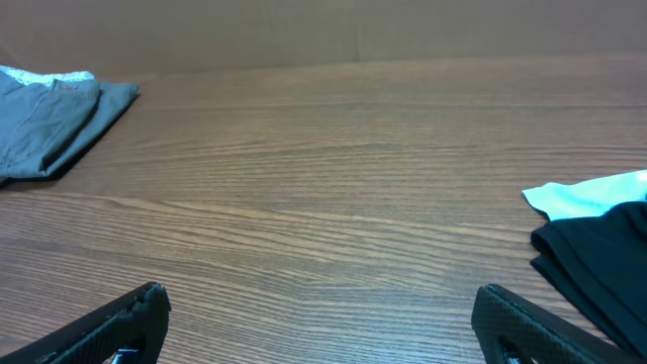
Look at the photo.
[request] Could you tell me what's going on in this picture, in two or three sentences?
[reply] A gripper's two dark fingers reach in from the bottom corners over a mostly bare brown wood-grain surface. Grayish-blue fabric with a pale edge lies at the left, while black fabric and a light aqua piece lie at the right. A plain brownish band runs along the back.
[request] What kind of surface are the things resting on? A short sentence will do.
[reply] They are resting on a brown wood-grain surface.
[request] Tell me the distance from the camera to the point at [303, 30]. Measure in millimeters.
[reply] 582
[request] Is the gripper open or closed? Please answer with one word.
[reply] Open
